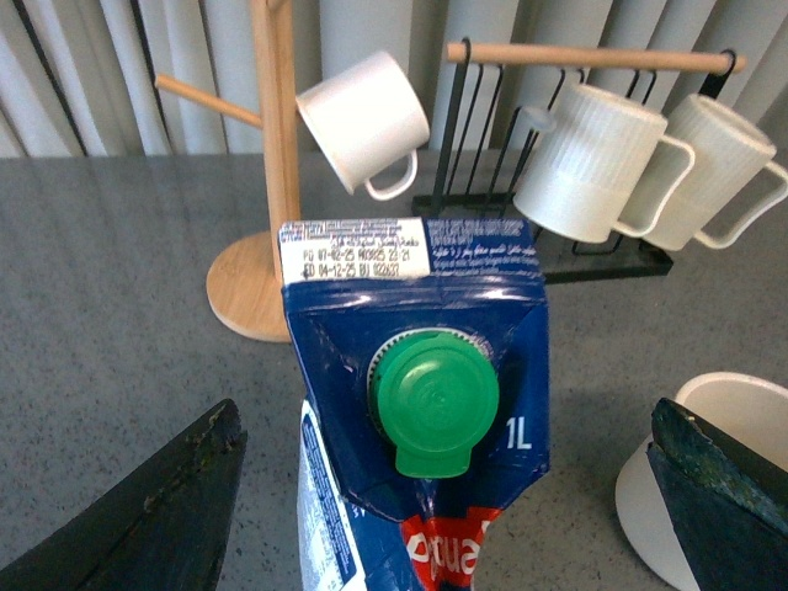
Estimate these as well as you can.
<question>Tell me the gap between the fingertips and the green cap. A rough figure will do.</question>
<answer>1 cm.</answer>
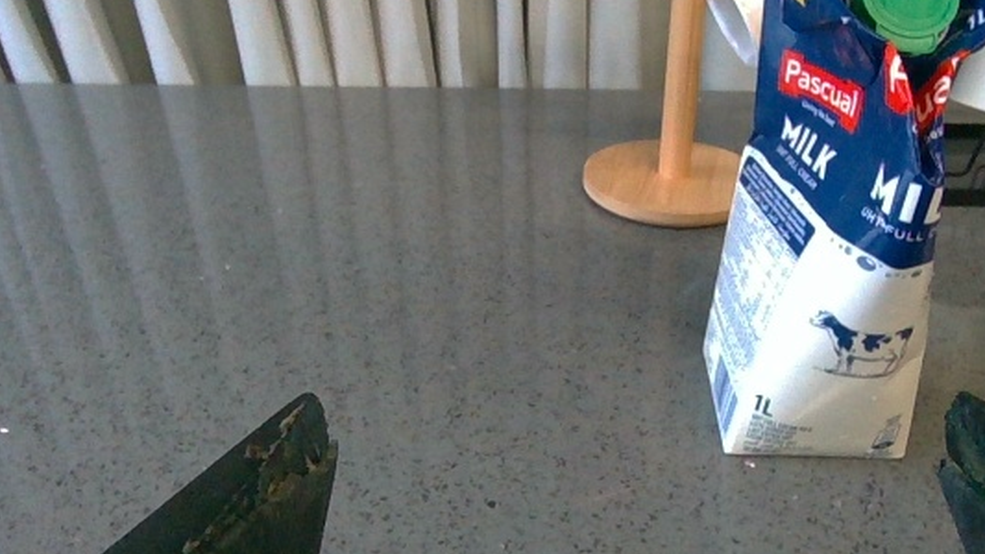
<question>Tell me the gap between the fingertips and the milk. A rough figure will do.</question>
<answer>17 cm.</answer>
